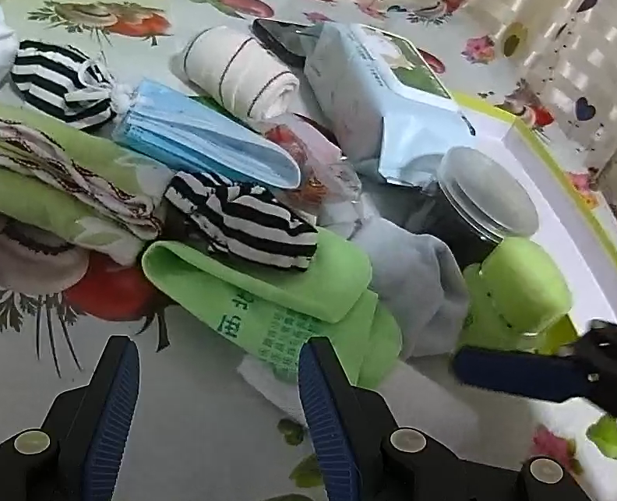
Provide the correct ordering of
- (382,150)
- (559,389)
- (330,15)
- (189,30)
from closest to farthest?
(559,389), (382,150), (189,30), (330,15)

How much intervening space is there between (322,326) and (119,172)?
0.344 feet

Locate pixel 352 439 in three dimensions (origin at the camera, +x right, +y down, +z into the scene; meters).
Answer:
(0.009, 0.035, 0.085)

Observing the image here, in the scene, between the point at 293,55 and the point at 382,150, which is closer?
the point at 382,150

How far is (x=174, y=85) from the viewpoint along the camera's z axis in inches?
11.99

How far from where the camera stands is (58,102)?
8.08 inches

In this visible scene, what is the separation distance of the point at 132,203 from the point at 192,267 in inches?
1.36

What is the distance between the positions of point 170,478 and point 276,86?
222mm

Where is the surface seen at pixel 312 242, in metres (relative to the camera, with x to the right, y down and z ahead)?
(0.001, -0.003, 0.192)

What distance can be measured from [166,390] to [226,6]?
413 mm

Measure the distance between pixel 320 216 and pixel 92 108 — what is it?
0.128m

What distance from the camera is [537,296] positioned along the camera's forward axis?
210mm

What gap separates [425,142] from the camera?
292mm

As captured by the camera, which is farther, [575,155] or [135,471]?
[575,155]

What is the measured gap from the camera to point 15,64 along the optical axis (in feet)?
0.719

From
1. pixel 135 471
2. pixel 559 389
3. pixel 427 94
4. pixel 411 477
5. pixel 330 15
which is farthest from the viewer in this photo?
pixel 330 15

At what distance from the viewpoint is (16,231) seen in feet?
0.598

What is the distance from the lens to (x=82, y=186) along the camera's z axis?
0.170 meters

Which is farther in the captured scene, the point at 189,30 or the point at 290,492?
the point at 189,30

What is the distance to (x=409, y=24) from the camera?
0.661 meters

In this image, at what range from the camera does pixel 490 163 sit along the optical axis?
282mm

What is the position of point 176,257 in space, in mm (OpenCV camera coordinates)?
(-51, 3, 182)

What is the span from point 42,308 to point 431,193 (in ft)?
0.689
